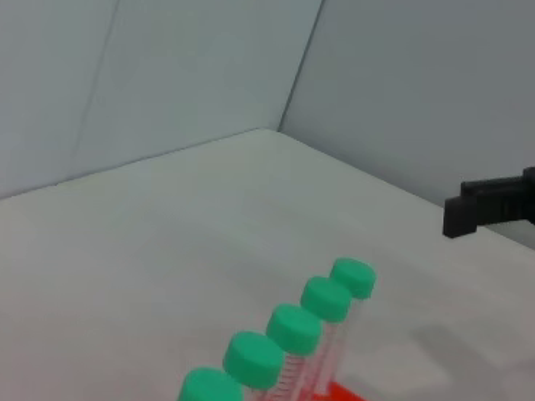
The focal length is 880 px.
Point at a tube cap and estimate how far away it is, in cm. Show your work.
Pixel: (295, 327)
Edge pixels: (270, 318), (318, 342)
Apparent size = sqrt((318 - 270)**2 + (342 - 318)**2) = 54 px
Physical size ~ 2.2 cm
Depth = focal length * physical size / apparent size = 880 * 2.2 / 54 = 35.9 cm
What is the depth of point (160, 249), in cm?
63.7
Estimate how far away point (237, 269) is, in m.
0.64
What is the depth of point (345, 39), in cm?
95.4
